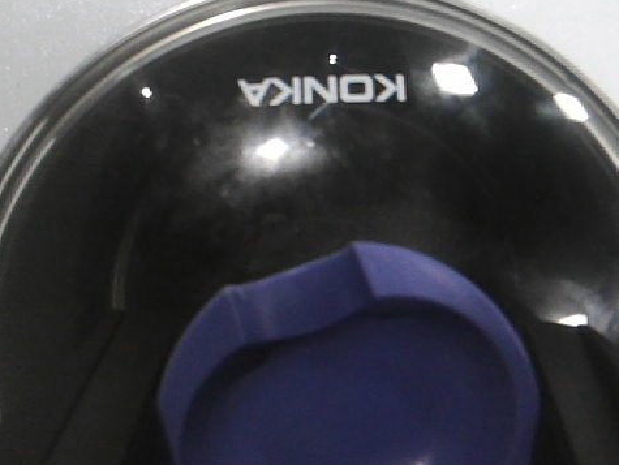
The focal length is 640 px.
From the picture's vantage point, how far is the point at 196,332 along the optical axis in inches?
3.60

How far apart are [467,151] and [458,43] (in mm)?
25

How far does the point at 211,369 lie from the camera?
0.089 metres

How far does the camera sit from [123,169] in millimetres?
152

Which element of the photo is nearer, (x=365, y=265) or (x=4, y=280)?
(x=365, y=265)

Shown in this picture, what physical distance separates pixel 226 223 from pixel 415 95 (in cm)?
5.3

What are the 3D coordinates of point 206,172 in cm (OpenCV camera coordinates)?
(-2.4, -1.4, 15.0)

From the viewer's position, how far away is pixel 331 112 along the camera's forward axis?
14.8 centimetres

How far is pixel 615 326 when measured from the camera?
148 mm

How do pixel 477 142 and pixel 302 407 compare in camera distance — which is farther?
pixel 477 142

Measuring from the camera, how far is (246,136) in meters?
0.149

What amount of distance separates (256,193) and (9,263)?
0.059m

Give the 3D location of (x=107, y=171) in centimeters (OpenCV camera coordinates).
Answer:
(-4.7, -1.4, 15.2)

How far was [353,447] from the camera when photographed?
0.091 m

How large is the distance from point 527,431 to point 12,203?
0.393 feet

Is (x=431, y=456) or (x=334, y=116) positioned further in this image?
(x=334, y=116)

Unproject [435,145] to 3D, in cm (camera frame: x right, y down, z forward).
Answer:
(3.0, -2.1, 14.8)

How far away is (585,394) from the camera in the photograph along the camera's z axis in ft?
0.301

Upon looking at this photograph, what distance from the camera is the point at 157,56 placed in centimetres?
14.9

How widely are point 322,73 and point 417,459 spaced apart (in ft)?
0.296

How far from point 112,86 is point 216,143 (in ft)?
0.088
